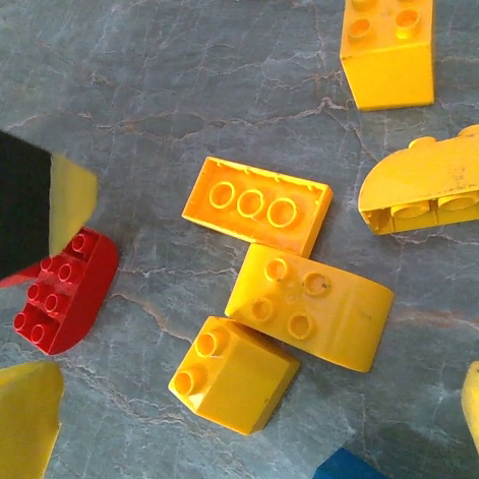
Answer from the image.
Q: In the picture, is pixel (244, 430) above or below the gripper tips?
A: below
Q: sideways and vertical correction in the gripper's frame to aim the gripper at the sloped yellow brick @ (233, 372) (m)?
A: left: 0.011 / down: 0.035
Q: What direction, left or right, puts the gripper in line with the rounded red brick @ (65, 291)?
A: left
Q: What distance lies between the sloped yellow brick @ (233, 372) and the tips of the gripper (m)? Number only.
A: 0.052
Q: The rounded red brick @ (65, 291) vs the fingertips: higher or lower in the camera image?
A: higher
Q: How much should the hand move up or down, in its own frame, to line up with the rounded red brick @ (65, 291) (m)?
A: down: 0.040
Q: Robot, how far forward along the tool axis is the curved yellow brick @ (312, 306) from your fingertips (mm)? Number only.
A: 48
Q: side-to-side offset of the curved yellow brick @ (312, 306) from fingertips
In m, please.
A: right: 0.018
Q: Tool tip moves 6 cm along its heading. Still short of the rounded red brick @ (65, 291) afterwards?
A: yes
